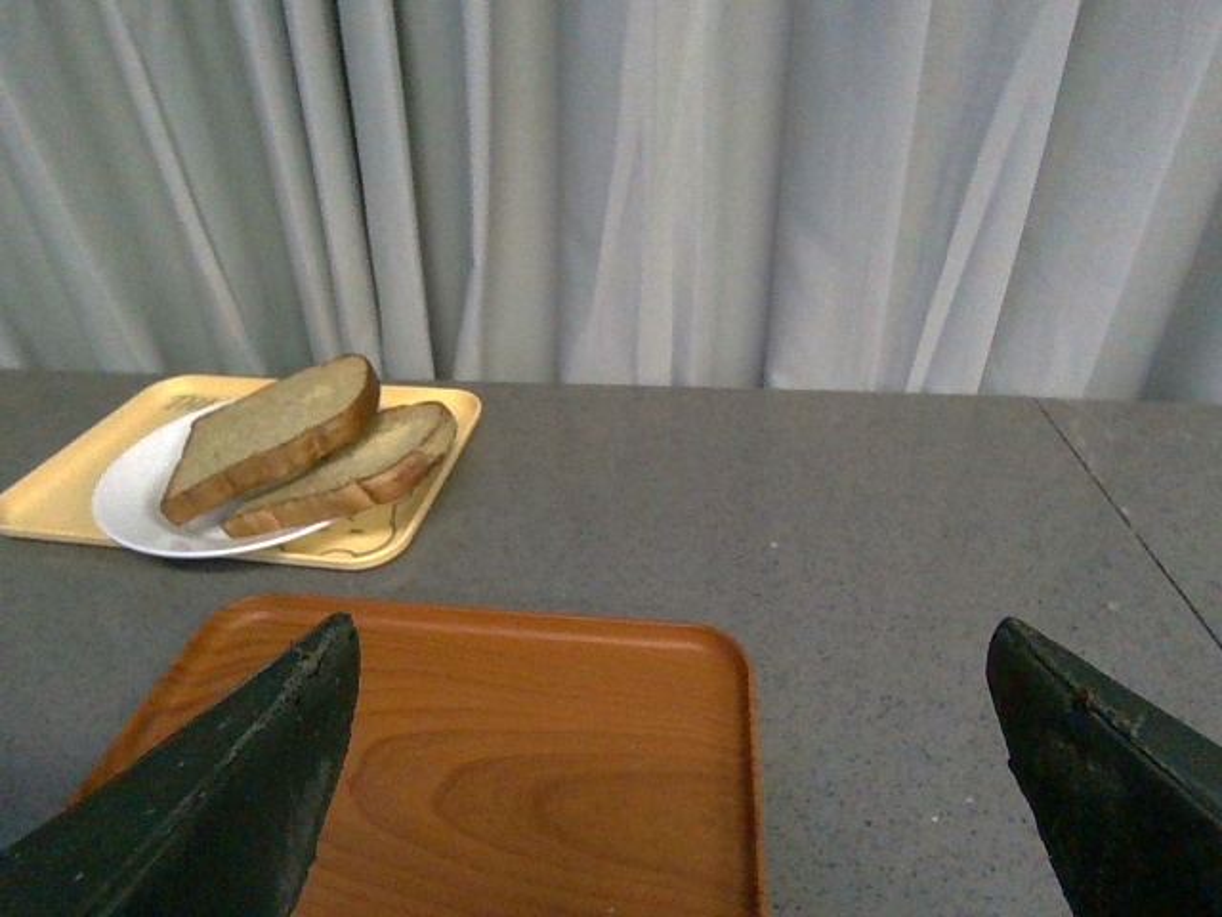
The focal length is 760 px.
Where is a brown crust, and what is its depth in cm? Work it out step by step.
Pixel: (270, 467)
Endpoints: (169, 519), (379, 384)
Span in the image = sqrt((379 - 169)^2 + (519 - 384)^2) = 250 px
Actual span ≈ 15.4 cm
Distance from the camera = focal length * actual span / span in the image = 760 * 15.4 / 250 = 46.8 cm
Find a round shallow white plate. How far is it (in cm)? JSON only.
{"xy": [128, 491], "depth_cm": 53.6}
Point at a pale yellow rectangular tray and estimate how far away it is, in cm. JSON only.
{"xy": [48, 505], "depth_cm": 54.6}
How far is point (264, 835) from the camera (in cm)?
7.7
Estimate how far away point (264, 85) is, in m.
0.56
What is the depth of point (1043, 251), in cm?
56.7
